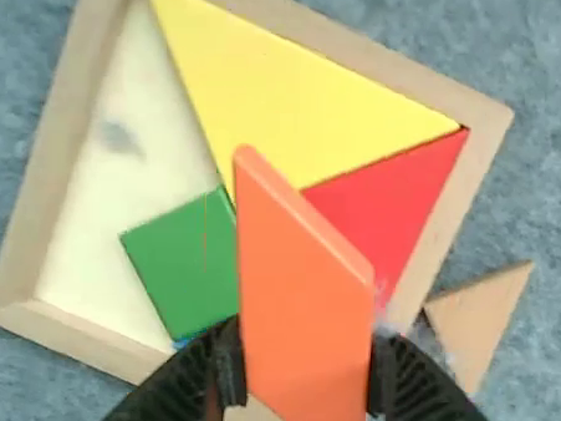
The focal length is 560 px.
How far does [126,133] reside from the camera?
0.171 meters

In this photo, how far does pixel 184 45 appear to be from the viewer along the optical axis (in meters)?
0.159

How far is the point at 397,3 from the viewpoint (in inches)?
6.31

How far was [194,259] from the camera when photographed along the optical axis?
0.165 metres

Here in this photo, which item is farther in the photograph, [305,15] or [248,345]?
[305,15]

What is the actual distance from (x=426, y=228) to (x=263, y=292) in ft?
0.219

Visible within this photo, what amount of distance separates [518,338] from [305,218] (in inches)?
4.08

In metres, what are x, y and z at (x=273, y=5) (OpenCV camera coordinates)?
(-0.002, -0.055, 0.155)

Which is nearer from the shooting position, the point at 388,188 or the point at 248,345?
the point at 248,345

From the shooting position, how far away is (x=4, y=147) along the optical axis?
0.584 feet

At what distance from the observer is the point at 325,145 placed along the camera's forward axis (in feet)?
0.518

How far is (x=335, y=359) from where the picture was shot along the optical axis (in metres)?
0.111

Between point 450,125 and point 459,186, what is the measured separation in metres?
0.017

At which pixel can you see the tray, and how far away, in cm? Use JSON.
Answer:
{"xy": [49, 170], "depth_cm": 16.8}

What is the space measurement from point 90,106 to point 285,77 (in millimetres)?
57

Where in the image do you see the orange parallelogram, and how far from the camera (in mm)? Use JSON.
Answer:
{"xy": [295, 295], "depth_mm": 108}

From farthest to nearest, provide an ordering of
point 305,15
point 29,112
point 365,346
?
point 29,112
point 305,15
point 365,346

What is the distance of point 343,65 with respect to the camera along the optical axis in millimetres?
155

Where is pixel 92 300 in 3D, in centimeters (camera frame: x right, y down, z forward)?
(-5.9, 2.8, 18.0)
